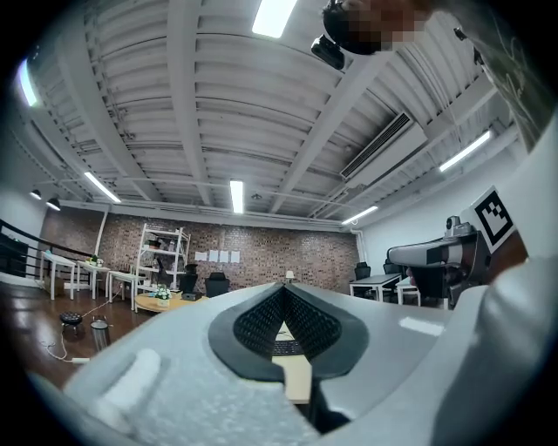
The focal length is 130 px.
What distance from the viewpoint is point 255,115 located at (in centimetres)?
140.5

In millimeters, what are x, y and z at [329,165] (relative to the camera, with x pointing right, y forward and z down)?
(915, 2288, -984)

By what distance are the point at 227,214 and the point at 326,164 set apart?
8.682 ft

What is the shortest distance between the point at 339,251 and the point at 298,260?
63.47 inches

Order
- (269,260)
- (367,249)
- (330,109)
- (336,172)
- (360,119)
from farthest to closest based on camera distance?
(367,249) > (269,260) > (336,172) > (360,119) > (330,109)

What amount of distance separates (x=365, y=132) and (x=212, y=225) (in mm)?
3865

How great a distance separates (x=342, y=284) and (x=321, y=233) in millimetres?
1872

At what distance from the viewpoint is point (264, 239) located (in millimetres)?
3598

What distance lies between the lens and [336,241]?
14.203 feet

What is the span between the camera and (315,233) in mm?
4186

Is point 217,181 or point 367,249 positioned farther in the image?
point 367,249

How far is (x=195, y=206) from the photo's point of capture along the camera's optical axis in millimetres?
2747

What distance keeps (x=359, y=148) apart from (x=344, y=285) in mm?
4021

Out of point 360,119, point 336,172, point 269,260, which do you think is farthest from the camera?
point 269,260

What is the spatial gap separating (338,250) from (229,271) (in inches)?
138.23

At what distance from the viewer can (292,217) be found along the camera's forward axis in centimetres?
353.9

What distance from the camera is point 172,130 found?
1.352 m

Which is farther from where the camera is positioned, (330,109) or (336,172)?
(336,172)

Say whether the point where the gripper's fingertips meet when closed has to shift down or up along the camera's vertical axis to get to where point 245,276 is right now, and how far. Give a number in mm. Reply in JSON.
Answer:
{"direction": "down", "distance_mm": 1445}

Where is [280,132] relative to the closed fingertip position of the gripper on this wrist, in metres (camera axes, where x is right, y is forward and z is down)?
(-0.013, 1.554, -1.265)

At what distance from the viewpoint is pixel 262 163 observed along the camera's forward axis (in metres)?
2.229

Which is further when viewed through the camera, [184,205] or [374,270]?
[374,270]

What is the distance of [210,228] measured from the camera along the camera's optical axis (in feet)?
10.594

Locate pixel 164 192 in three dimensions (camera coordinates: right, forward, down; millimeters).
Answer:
(-3062, 2735, -681)

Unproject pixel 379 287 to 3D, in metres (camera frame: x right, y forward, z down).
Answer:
(1.836, 1.906, 1.305)

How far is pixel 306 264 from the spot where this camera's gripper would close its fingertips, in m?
3.915

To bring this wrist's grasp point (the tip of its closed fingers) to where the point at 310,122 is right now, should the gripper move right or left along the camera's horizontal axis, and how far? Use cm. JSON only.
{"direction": "right", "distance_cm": 39.6}
